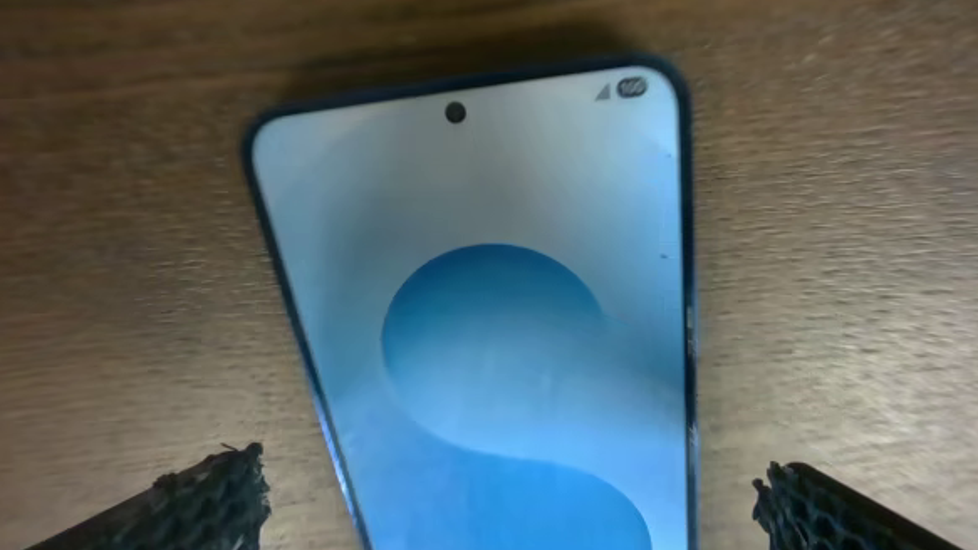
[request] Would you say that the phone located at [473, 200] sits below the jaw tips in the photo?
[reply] no
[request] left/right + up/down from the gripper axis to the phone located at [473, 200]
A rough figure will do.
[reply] left by 0.01 m; up by 0.05 m
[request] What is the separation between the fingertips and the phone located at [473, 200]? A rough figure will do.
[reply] 0.05 m
